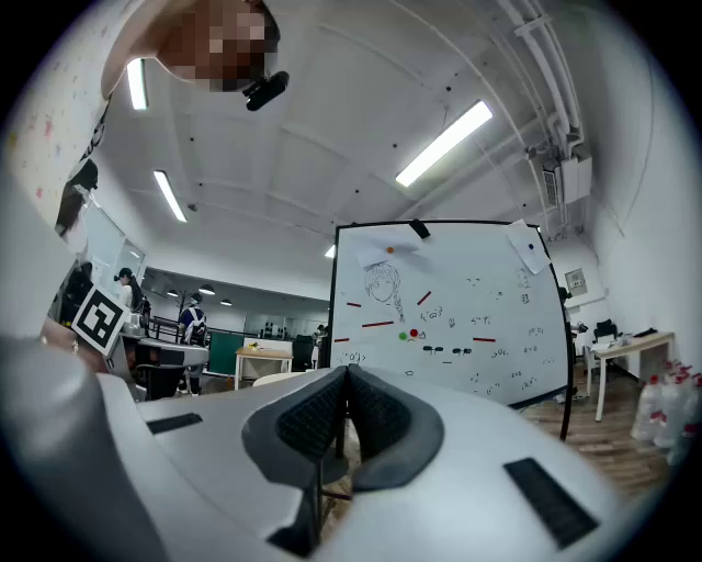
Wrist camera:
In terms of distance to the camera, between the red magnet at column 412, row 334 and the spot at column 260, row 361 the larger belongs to the spot at column 260, row 361.
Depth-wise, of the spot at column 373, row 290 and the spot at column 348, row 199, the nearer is the spot at column 373, row 290.
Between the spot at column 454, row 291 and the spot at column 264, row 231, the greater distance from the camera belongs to the spot at column 264, row 231.
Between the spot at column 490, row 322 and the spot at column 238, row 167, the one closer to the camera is the spot at column 490, row 322.
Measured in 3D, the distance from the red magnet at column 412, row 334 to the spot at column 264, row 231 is 14.2 ft.
